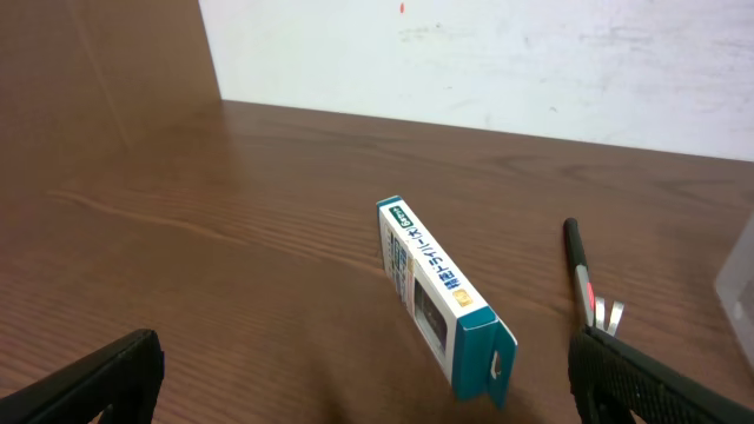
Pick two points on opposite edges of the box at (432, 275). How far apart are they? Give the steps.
Real size ≈ 15.8 cm
Endpoints: (389, 198), (503, 399)
Size in the image = √((503 − 389)² + (399 − 198)²) = 231 px
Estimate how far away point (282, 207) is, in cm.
43.2
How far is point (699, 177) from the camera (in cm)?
47.9
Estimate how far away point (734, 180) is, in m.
0.470
